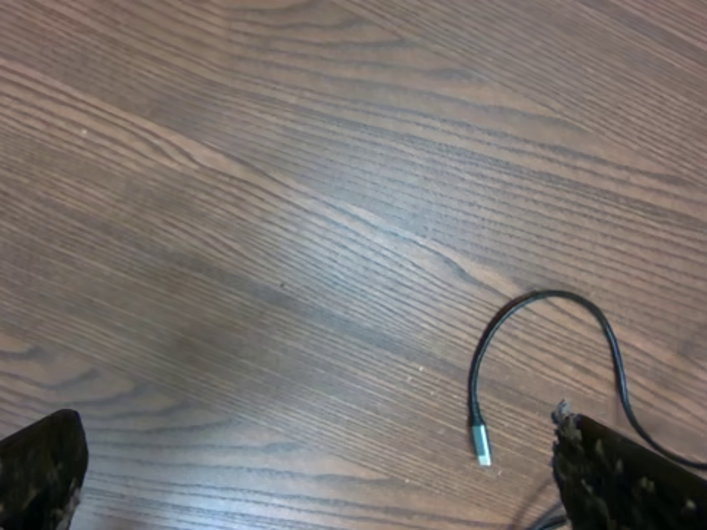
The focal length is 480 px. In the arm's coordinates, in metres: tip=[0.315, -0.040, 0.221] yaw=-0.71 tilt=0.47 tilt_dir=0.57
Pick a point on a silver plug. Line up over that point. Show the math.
Silver plug: pixel (480, 442)
Spot straight below the gripper: (274, 312)
Gap right in the image ≈ 0.146 m
Gap up in the image ≈ -0.091 m
Image right, in the arm's axes = (cos(yaw), sin(yaw)) = (cos(-0.71), sin(-0.71)) = (0.758, -0.652)
Image up, in the arm's axes = (-sin(yaw), cos(yaw)) = (0.652, 0.758)
Move = gap right * image right + gap up * image up = 0.146 * (0.758, -0.652) + (-0.091) * (0.652, 0.758) = (0.051, -0.164) m
Target = tip + move = (0.315, -0.040) + (0.051, -0.164) = (0.366, -0.204) m
Length of the move = sqrt(0.051^2 + (-0.164)^2) = 0.172 m
Lined up to begin with (within 0.02 m)? 0.172 >= 0.02, so no
